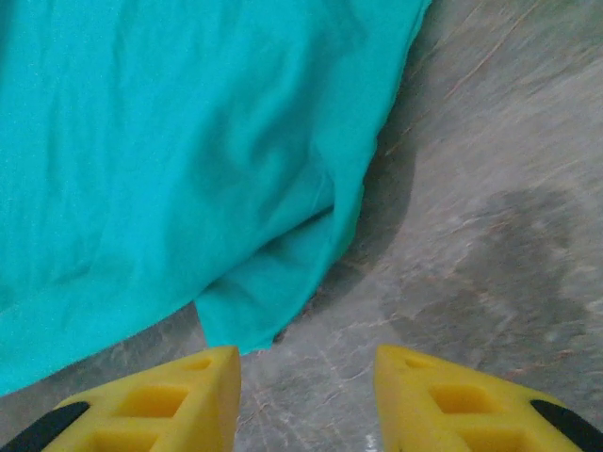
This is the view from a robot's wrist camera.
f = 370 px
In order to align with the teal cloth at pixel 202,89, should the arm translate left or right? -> Left
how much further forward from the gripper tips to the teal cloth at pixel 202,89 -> 0.122 metres
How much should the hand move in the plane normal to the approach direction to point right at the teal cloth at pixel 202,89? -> Left 0.051 metres, up 0.052 metres
